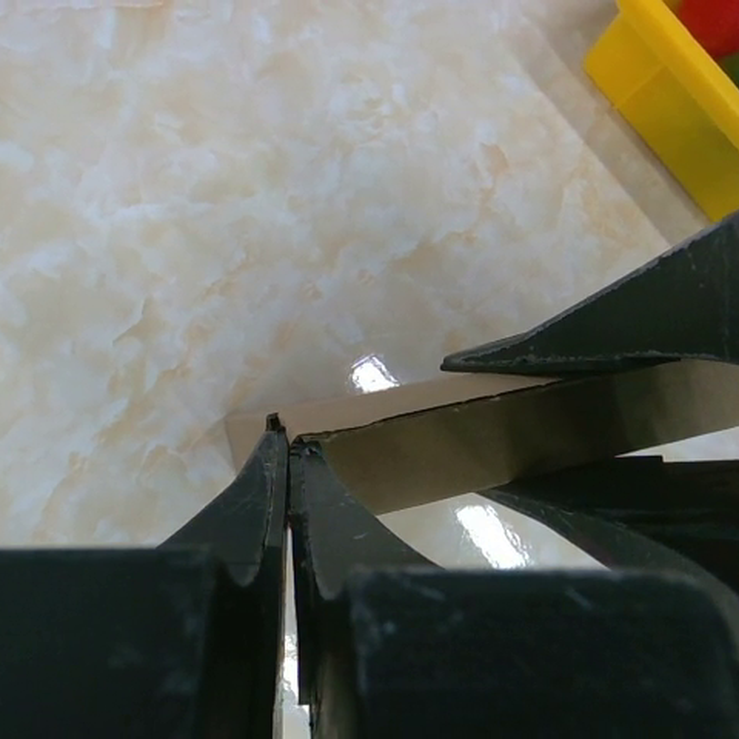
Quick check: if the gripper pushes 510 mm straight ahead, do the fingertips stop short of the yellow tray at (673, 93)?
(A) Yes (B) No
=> (B)
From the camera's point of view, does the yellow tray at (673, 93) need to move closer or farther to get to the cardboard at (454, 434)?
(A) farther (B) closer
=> (B)
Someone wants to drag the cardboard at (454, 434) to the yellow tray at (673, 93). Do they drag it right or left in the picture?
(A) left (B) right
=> (B)
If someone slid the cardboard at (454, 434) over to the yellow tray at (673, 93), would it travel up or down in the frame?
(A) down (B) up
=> (B)
